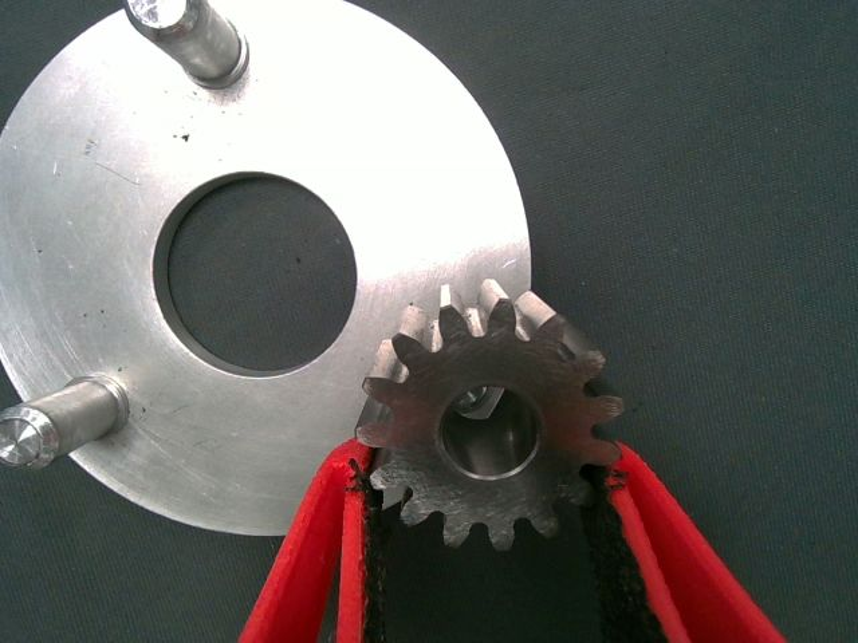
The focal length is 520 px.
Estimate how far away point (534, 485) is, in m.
0.080
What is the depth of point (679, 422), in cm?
14.0
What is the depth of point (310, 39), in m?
0.120
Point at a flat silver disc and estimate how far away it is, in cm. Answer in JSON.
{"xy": [128, 256], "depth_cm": 12.6}
